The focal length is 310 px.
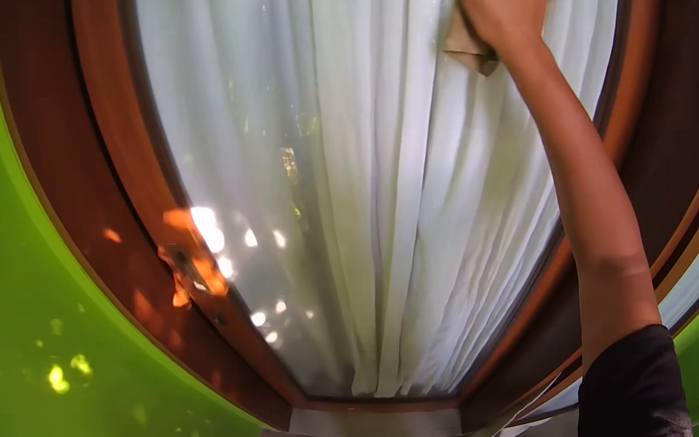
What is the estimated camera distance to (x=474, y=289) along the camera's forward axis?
22.77 inches

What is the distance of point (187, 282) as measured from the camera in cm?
58.6

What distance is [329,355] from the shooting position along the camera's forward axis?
3.203 feet

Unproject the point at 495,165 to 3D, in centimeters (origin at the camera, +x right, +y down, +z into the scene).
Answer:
(20.2, -7.2, 38.3)

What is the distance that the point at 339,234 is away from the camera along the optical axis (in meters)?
0.51

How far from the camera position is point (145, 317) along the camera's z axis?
0.48m

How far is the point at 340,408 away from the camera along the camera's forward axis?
1.24m

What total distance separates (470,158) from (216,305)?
1.884ft

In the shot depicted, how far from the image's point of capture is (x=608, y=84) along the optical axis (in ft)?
0.85

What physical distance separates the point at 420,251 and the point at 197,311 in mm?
530

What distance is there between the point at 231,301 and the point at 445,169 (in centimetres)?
51.4

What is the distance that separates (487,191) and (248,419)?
135.9 centimetres

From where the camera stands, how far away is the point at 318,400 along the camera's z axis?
4.007 feet

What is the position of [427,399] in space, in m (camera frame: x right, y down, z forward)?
(0.316, 0.792, 1.128)

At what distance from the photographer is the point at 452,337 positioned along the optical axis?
76.8 centimetres

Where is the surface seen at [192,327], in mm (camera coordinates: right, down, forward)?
(-370, 258, 615)

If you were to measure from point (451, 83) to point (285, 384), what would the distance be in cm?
110.0
